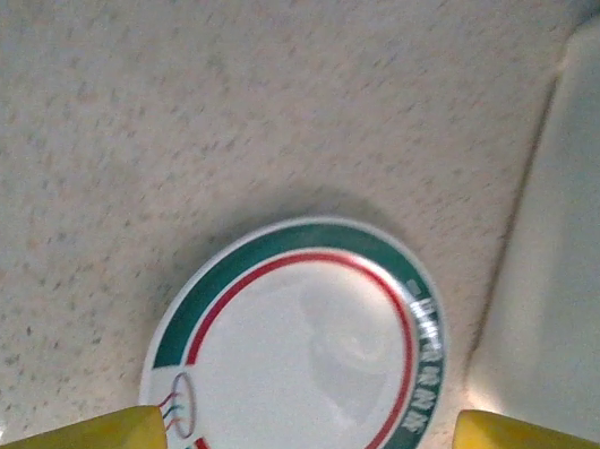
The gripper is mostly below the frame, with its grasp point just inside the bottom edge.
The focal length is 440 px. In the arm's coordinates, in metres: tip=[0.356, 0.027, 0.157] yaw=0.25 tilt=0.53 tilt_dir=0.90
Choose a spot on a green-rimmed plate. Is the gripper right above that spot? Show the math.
Green-rimmed plate: pixel (302, 374)
Going straight down, the gripper lands at: (194, 304)
Gap right in the picture ≈ 0.063 m
Gap up in the picture ≈ -0.052 m
Picture right, in the arm's axes = (cos(yaw), sin(yaw)) = (cos(0.25), sin(0.25)) = (0.969, 0.247)
Picture up, in the arm's axes = (-sin(yaw), cos(yaw)) = (-0.247, 0.969)
Move = gap right · picture right + gap up · picture up = 0.063 · (0.969, 0.247) + (-0.052) · (-0.247, 0.969) = (0.074, -0.035) m
New position = tip + move = (0.356, 0.027) + (0.074, -0.035) = (0.430, -0.008) m
Length of the move = √(0.074² + (-0.035)²) = 0.082 m
Lined up (within 0.02 m)? 0.082 ≥ 0.02, so no
